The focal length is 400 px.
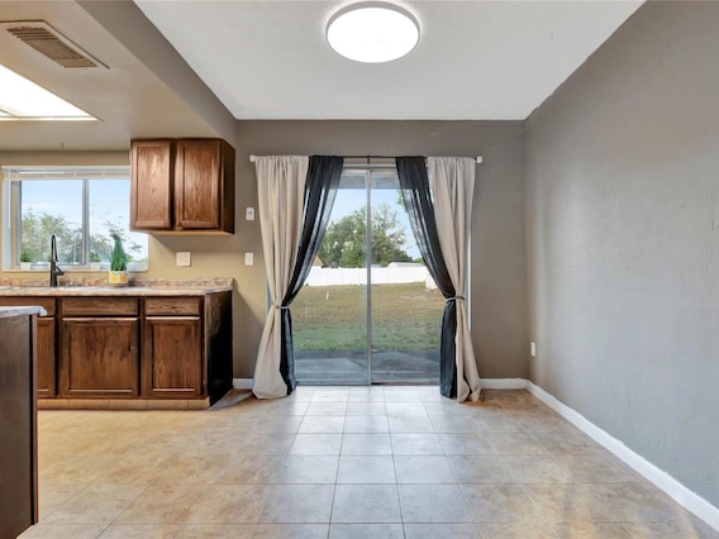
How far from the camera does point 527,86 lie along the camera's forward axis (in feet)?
9.72

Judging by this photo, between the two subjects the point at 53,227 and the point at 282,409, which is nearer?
the point at 282,409

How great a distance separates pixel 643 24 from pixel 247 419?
345 cm

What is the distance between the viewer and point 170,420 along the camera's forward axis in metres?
2.94

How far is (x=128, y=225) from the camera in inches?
151

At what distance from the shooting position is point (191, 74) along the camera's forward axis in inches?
108

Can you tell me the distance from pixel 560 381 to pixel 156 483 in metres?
2.73

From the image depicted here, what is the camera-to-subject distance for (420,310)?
12.3 ft

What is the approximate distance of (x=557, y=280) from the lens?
3.00 metres

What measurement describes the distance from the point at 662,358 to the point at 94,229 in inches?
179

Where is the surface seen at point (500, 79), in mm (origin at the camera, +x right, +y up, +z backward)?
(1023, 1376, -2842)

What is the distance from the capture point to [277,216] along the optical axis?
11.6 feet

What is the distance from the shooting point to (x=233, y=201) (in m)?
3.65

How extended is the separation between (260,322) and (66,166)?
7.72 feet

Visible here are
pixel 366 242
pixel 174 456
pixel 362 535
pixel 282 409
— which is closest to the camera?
pixel 362 535

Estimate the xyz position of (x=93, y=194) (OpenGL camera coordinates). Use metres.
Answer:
(-2.53, 0.72, -3.86)

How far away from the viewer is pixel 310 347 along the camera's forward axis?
379 cm

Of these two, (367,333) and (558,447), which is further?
(367,333)

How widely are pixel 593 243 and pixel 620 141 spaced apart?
634mm

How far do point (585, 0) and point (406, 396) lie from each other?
295 centimetres

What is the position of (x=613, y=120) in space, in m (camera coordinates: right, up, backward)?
(1.50, 0.88, -2.30)

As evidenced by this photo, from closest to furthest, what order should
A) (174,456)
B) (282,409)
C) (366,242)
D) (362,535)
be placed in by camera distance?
(362,535) < (174,456) < (282,409) < (366,242)

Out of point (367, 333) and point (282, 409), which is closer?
point (282, 409)
